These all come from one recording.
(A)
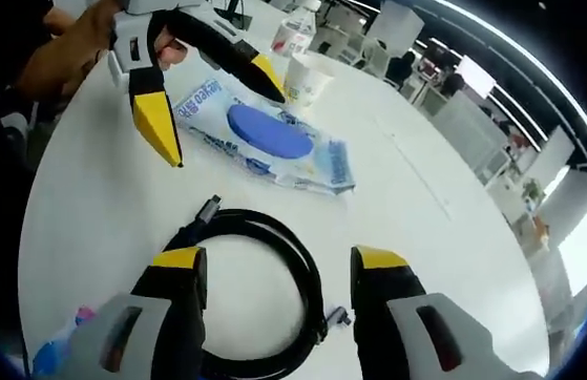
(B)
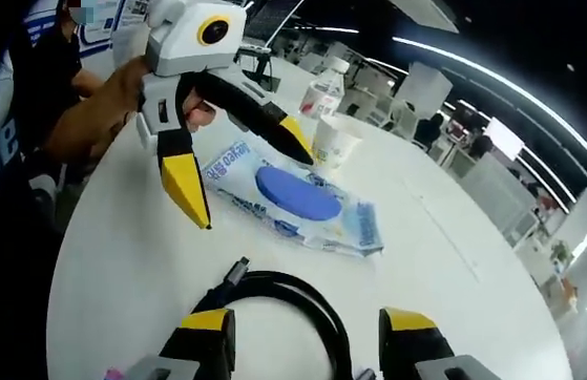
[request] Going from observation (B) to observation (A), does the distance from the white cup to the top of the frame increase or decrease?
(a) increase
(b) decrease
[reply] b
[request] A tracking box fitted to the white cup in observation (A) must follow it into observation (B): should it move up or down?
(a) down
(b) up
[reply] a
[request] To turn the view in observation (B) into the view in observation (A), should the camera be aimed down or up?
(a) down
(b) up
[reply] a
